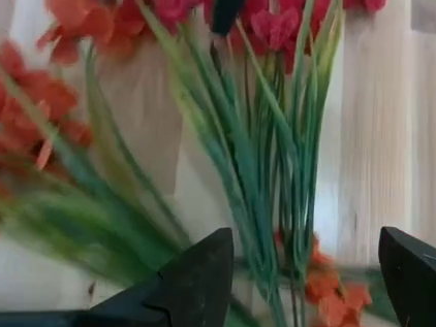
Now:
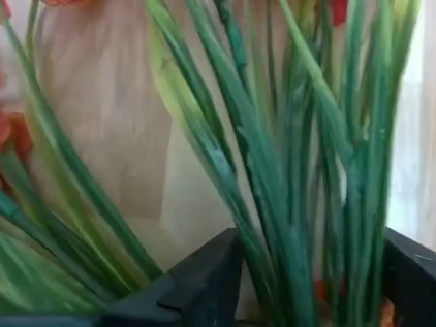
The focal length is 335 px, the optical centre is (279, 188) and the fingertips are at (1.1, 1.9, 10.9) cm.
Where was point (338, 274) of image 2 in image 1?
[288, 227]
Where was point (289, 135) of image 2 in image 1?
[258, 139]
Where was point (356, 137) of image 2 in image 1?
[298, 141]
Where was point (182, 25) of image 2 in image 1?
[193, 72]
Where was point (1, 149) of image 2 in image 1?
[75, 144]
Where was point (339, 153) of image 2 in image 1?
[289, 150]
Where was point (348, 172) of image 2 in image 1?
[294, 161]
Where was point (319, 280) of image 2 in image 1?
[278, 227]
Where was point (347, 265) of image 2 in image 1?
[293, 222]
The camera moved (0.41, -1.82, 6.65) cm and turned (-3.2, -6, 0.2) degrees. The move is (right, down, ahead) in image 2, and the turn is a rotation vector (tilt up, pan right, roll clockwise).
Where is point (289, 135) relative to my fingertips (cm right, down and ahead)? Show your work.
Same point in image 1: (258, 139)
Lens distortion: small
With the camera's turn undone = (258, 139) rotated by (3.2, 6, -0.2) degrees = (293, 120)
Shift in y = 120 - 135 = -15 px
Pixels from centre = 120 - 188 = -68 px
Depth = (focal length * move down - pixels from centre * move ahead) / shift = (335 * (-1.82) - (-68) * 6.65) / (-15) = (-609.7 - (-452.2)) / (-15) = -157.5 / (-15) = 10.5 cm
Right of the camera = (x - centre x) * depth / focal length = (289 - 279) * 10.5 / 335 = 0.3 cm
Down from the camera = (y - centre y) * depth / focal length = (135 - 188) * 10.5 / 335 = -1.7 cm
Offset = (right, down, depth) - fingertips = (0.3, -1.7, 10.5) - (1.1, 1.9, 10.9) = (-0.8, -3.6, -0.4) cm
Between the fingers? no
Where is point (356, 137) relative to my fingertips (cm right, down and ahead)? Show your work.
Same point in image 1: (298, 141)
Lens distortion: small
With the camera's turn undone = (298, 141) rotated by (3.2, 6, -0.2) degrees = (334, 121)
Shift in x = 334 - 356 = -22 px
Pixels from centre = 334 - 279 = 55 px
Depth = (focal length * move right - pixels from centre * move ahead) / shift = (335 * 0.41 - 55 * 6.65) / (-22) = (137.35 - 365.75) / (-22) = -228.4 / (-22) = 10.4 cm
Right of the camera = (x - centre x) * depth / focal length = (356 - 279) * 10.4 / 335 = 2.4 cm
Down from the camera = (y - centre y) * depth / focal length = (137 - 188) * 10.4 / 335 = -1.6 cm
Offset = (right, down, depth) - fingertips = (2.4, -1.6, 10.4) - (1.1, 1.9, 10.9) = (1.3, -3.5, -0.5) cm
Between the fingers? no
